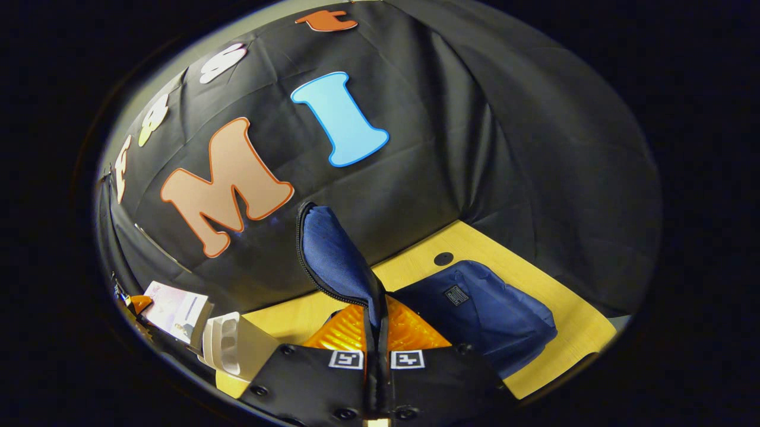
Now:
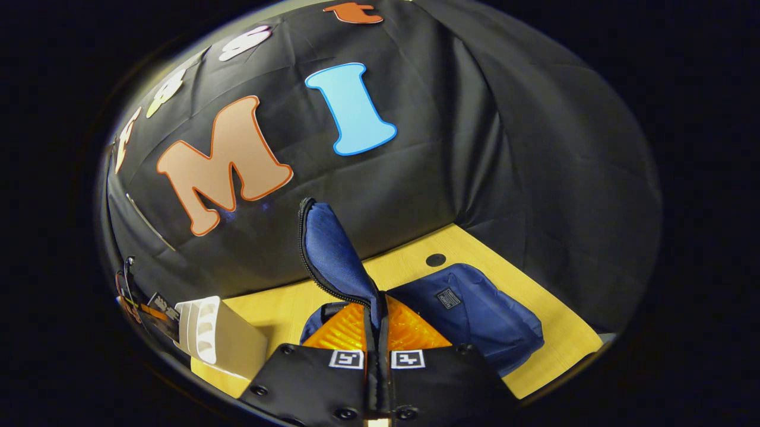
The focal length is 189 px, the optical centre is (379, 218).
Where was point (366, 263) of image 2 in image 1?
[376, 267]
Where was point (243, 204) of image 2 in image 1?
[250, 224]
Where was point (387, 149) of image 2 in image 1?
[382, 155]
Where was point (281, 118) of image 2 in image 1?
[274, 137]
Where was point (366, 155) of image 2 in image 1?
[362, 164]
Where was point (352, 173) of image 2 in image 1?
[351, 182]
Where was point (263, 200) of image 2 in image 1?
[269, 218]
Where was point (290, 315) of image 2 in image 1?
[308, 324]
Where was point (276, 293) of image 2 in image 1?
[294, 304]
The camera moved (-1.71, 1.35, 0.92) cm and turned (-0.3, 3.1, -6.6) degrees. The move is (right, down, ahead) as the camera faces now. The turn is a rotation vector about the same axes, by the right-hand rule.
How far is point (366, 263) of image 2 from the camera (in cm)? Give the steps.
Same point in image 1: (376, 267)
Lens distortion: too large to triangulate
Depth by eye: about 57.1 cm
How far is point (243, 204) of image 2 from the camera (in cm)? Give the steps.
Same point in image 1: (250, 224)
Lens distortion: too large to triangulate
Depth by eye: about 39.8 cm
